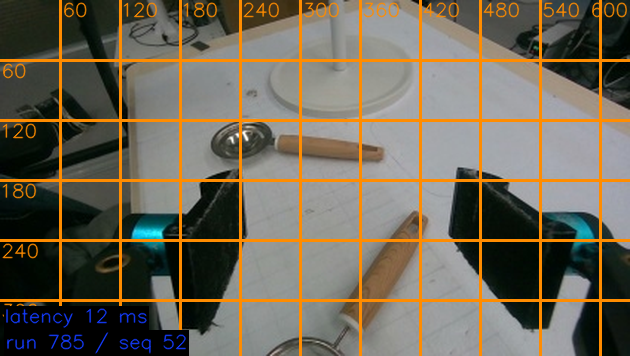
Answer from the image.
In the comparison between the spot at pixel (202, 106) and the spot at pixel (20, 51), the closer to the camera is the spot at pixel (202, 106).
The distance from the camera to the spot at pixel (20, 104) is 189.3 centimetres.
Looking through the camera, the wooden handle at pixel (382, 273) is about 24.6 centimetres away.
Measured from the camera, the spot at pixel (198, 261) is 7.1 centimetres away.
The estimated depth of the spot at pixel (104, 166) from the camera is 140.6 centimetres.
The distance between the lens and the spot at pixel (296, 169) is 36.1 centimetres.
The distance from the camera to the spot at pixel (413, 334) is 23.5 centimetres.
